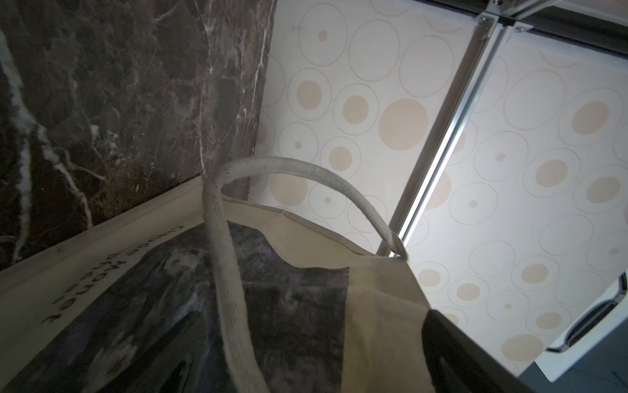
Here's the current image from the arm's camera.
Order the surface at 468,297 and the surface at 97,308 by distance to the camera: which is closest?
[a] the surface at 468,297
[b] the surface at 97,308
[b] the surface at 97,308
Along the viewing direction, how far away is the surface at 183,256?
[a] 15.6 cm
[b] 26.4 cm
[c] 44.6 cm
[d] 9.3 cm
[a] 15.6 cm
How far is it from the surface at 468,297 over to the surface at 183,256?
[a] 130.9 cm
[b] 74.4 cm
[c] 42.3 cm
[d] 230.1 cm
[b] 74.4 cm
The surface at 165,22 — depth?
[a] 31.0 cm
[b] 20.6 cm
[b] 20.6 cm
